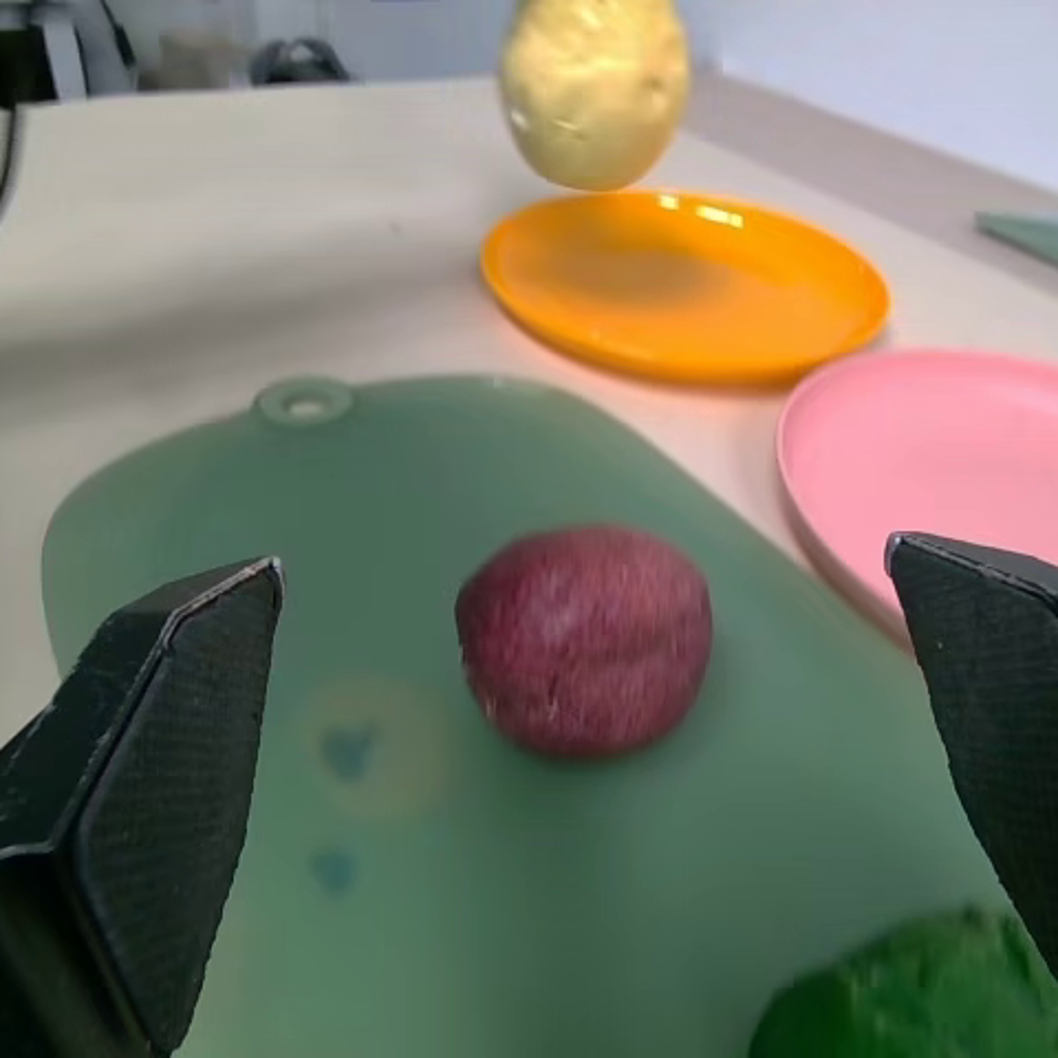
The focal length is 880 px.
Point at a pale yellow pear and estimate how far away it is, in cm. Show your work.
Pixel: (596, 91)
Opposite edges: (501, 95), (688, 95)
Size in pixels = 688 − 501 = 187 px
True size ≈ 7.1 cm
Depth = focal length × true size ÷ size in pixels = 880 × 7.1 ÷ 187 = 33.4 cm
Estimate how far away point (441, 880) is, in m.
0.20
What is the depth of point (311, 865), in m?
0.20
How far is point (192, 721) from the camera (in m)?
0.07
